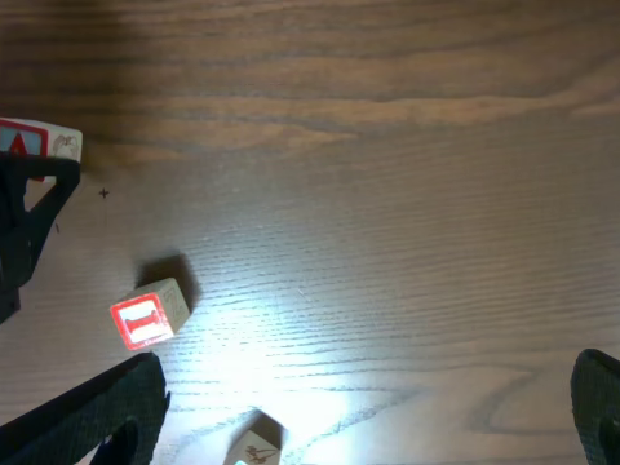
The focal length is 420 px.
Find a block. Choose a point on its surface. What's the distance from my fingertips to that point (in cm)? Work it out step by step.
Where the fingertips would meet: at (360, 384), depth ≈ 9.5 cm
Block: at (151, 311), depth ≈ 24.6 cm
Forward = object depth - fingertip depth = 24.6 - 9.5 = 15.1 cm
Right of the fingertips ≈ -12.4 cm
Down from the fingertips ≈ 1.3 cm
Total distance = √(forward² + right² + down²) = √(15.1² + (-12.4)² + 1.3²) = 19.6 cm
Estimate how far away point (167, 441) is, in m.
0.297
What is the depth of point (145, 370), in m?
0.088
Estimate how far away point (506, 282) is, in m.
0.287
